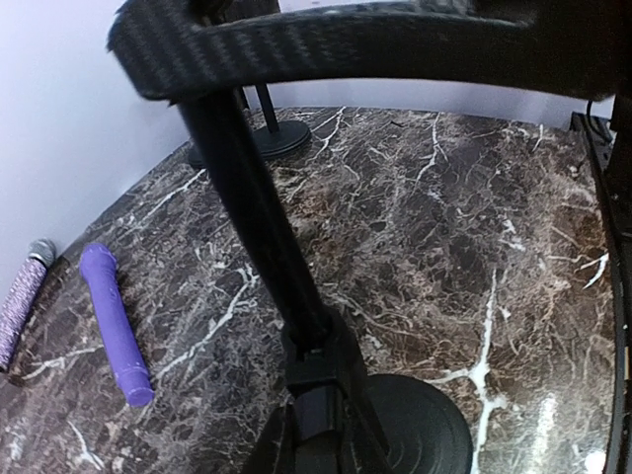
- How far is it from pixel (583, 365) over to pixel (156, 413), in m? Return JSON.
- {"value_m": 0.337}
- How far off is pixel (131, 369) from whoever took this picture, in m? Return JSON.
- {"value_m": 0.242}
- Could you estimate how far pixel (156, 413) is from the camera, in m? Return JSON.
- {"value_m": 0.236}
- Which is further into the scene, pixel (190, 408) or pixel (273, 309)? Return JSON.
- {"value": "pixel (273, 309)"}
- From where this photo was taken, how far away is pixel (416, 165), in m? Return JSON.
- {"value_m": 0.403}
